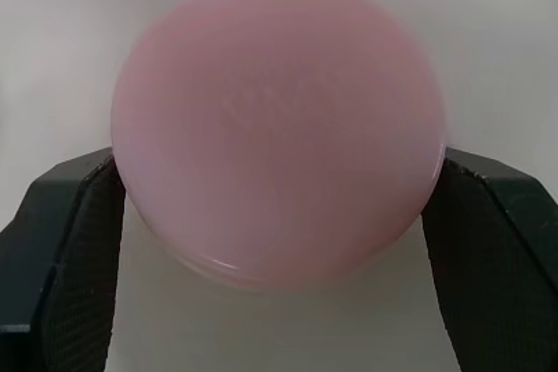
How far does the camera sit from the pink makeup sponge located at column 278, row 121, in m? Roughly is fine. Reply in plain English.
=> The camera sees the pink makeup sponge located at column 278, row 121 at a depth of 0.08 m.
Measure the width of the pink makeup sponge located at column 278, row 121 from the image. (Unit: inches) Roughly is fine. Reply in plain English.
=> To fit around the pink makeup sponge located at column 278, row 121, the fingers should spread 2 in.
